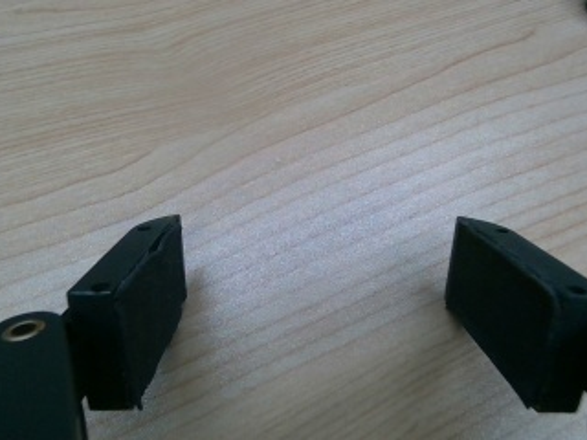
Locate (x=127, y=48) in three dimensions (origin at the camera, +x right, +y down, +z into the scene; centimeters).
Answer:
(-6.4, -6.7, 15.1)

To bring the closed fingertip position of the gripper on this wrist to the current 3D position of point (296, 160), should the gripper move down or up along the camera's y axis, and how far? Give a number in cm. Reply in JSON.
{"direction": "up", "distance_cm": 2.7}

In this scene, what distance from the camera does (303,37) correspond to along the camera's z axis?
158 mm

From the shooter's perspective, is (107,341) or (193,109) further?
(193,109)

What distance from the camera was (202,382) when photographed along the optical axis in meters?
0.094

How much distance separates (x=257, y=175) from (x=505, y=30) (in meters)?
0.122

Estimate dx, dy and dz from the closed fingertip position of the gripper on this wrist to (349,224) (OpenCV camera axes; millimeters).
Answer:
(11, -6, 3)

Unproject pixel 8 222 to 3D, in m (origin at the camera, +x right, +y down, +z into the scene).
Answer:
(-0.083, 0.001, 0.113)

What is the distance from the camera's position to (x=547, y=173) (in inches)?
5.04

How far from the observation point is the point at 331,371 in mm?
96

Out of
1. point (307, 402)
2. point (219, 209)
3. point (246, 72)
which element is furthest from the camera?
point (246, 72)

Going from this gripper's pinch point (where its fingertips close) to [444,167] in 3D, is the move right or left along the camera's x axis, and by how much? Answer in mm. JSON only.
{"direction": "right", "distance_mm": 42}

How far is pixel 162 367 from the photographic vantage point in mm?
95

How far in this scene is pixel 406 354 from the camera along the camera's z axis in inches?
3.89

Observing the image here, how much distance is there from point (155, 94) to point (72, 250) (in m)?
0.063

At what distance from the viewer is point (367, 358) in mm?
98

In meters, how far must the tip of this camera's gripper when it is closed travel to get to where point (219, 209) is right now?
0.030

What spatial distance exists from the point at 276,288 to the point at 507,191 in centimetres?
7.7

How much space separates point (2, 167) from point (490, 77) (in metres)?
0.171

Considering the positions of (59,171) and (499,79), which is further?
(499,79)

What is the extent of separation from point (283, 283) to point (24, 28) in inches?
5.93

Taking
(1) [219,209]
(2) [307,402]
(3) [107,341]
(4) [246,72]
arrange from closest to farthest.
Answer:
(3) [107,341], (2) [307,402], (1) [219,209], (4) [246,72]

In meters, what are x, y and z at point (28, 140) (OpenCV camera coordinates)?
(-0.088, -0.026, 0.128)

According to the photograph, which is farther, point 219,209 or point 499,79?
point 499,79

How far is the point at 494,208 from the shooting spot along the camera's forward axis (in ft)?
0.396

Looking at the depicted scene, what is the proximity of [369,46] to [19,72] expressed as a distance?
133 mm

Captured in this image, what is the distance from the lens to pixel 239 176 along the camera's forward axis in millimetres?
123
